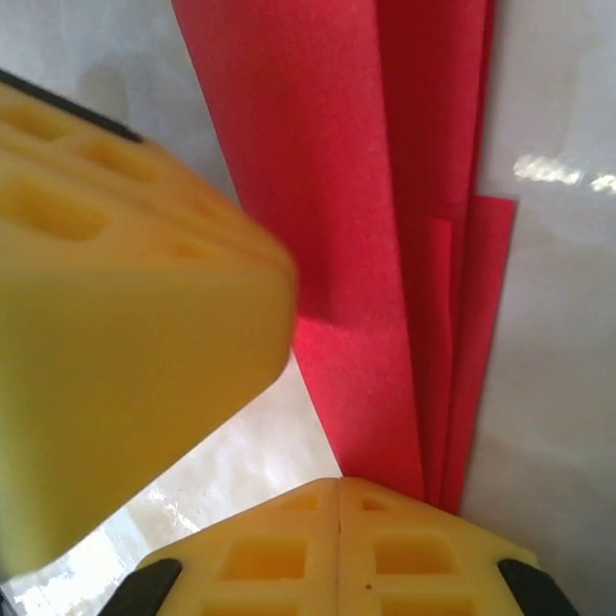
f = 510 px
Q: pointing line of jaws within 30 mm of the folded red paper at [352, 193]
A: no
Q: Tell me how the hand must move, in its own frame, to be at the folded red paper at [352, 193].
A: right: 1 mm, up: 55 mm and forward: 8 mm
